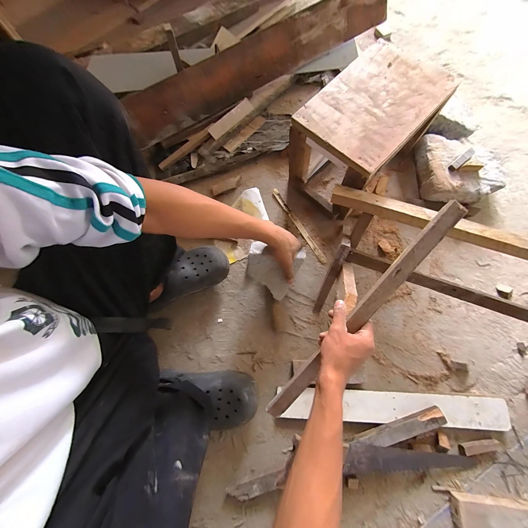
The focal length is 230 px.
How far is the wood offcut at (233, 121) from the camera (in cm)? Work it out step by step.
Opposite edges: (210, 135), (251, 103)
Actual span ≈ 16.6 cm
Span in the image = √((251 − 210)² + (135 − 103)²) = 52 px
Distance = focal length × actual span ÷ span in the image = 230 × 16.6 ÷ 52 = 73.4 cm
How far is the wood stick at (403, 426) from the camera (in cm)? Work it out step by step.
Opposite edges: (349, 443), (440, 409)
Actual span ≈ 21.3 cm
Span in the image = √((440 − 349)² + (443 − 409)²) = 97 px
Distance = focal length × actual span ÷ span in the image = 230 × 21.3 ÷ 97 = 50.5 cm
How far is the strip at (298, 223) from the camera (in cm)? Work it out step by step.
Opposite edges: (272, 189), (325, 263)
Actual span ≈ 27.0 cm
Span in the image = √((325 − 272)² + (263 − 189)²) = 91 px
Distance = focal length × actual span ÷ span in the image = 230 × 27.0 ÷ 91 = 68.2 cm
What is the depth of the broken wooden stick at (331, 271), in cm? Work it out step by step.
Opposite edges: (347, 239), (315, 313)
Actual span ≈ 19.7 cm
Span in the image = √((347 − 315)² + (313 − 239)²) = 81 px
Distance = focal length × actual span ÷ span in the image = 230 × 19.7 ÷ 81 = 55.9 cm
